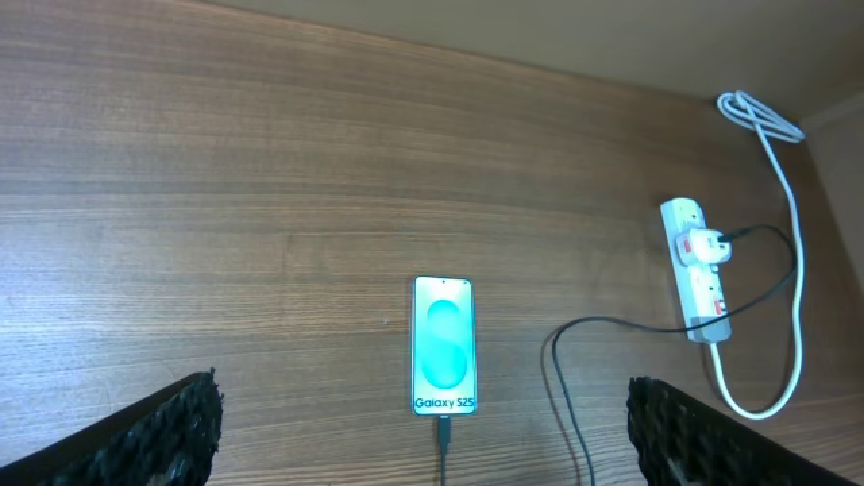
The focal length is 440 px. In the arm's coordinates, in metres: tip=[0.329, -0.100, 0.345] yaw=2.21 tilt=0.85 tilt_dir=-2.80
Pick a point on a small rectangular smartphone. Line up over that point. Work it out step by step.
Small rectangular smartphone: pixel (442, 315)
Spot straight below the gripper: (310, 401)
Error right in the picture: about 0.132 m
Error up in the picture: about 0.092 m
Picture right, in the arm's axes = (cos(yaw), sin(yaw)) = (cos(2.21), sin(2.21)) = (-0.597, 0.803)
Picture up, in the arm's axes = (-sin(yaw), cos(yaw)) = (-0.803, -0.597)
Move = error right * picture right + error up * picture up = 0.132 * (-0.597, 0.803) + 0.092 * (-0.803, -0.597) = (-0.153, 0.051) m
Target = tip + move = (0.329, -0.100) + (-0.153, 0.051) = (0.176, -0.049) m
Length of the move = sqrt((-0.153)^2 + 0.051^2) = 0.161 m
Lined up to begin with (within 0.02 m)? 0.161 >= 0.02, so no
